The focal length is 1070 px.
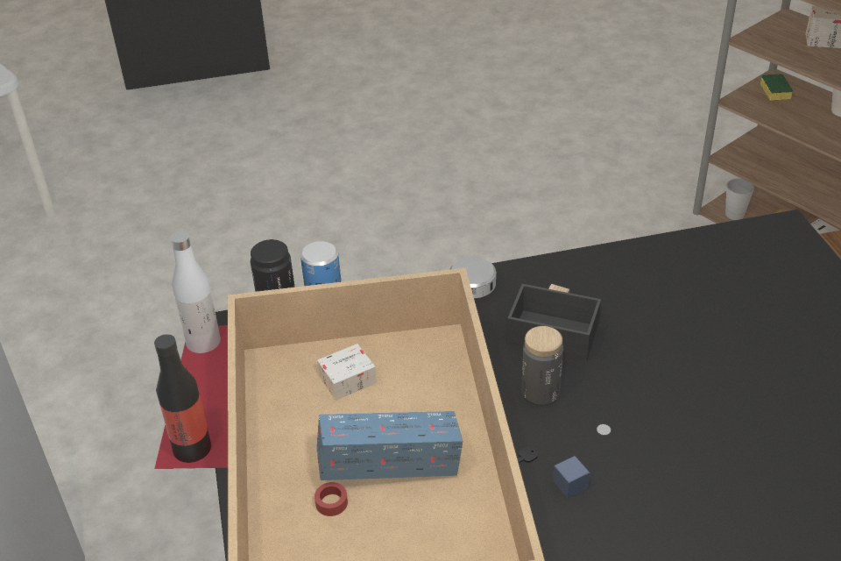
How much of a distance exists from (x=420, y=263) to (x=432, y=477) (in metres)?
1.417

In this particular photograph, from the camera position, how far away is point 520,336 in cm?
181.6

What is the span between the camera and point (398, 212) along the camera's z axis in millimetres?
3178

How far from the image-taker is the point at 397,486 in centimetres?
160.9

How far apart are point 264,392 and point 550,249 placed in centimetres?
143.0

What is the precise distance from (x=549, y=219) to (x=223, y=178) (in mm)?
1024

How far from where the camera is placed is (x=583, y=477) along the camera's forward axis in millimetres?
1572

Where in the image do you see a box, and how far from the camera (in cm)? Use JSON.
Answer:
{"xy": [347, 372], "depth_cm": 174.0}

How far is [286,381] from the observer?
1783mm

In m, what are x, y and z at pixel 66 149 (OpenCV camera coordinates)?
(-1.157, -0.428, 3.497)

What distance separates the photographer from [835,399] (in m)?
1.718

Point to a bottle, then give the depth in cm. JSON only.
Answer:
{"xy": [193, 298], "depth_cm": 176.6}

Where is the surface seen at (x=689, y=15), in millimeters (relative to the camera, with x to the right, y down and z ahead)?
(1024, -1008, 4071)

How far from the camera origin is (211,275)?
2982 millimetres

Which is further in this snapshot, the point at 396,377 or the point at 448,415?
the point at 396,377

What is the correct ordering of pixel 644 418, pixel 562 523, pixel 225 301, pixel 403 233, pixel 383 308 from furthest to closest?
1. pixel 403 233
2. pixel 225 301
3. pixel 383 308
4. pixel 644 418
5. pixel 562 523

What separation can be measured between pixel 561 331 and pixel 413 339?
0.844 feet

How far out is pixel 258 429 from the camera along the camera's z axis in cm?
170.4

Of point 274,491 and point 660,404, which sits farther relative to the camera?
point 660,404
